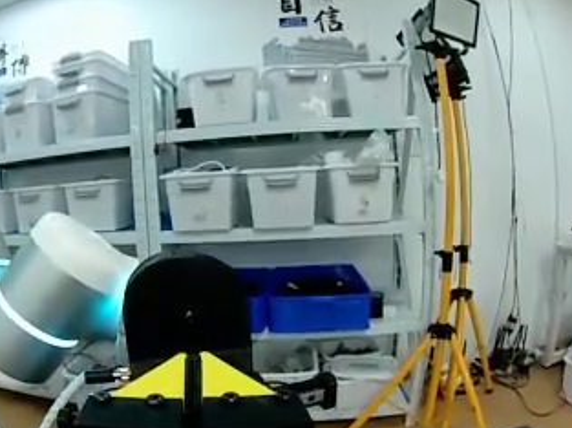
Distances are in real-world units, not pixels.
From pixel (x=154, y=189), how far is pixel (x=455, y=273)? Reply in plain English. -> distance from pixel (x=154, y=189) to pixel (x=455, y=273) is roughly 1.57 metres
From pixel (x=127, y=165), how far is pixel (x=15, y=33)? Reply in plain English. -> distance from pixel (x=127, y=165) to pixel (x=15, y=33) is roughly 1.38 metres
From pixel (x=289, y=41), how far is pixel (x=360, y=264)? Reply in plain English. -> distance from pixel (x=289, y=41) to pixel (x=360, y=264) is roughly 1.28 metres
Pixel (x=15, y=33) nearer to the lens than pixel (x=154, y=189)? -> no
